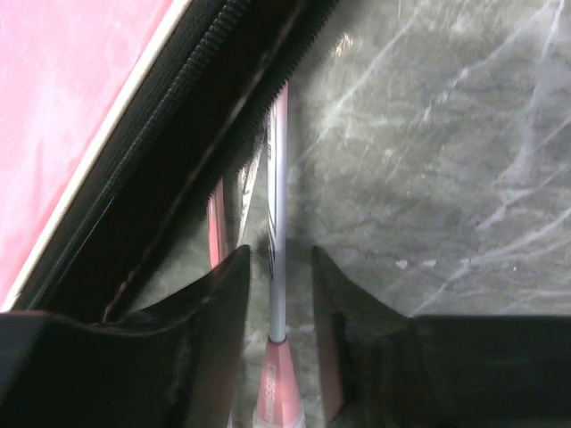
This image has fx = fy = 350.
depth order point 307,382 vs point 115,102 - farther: point 307,382
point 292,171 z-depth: 139 millimeters
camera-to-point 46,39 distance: 143 millimeters
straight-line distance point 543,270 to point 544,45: 79 millimeters
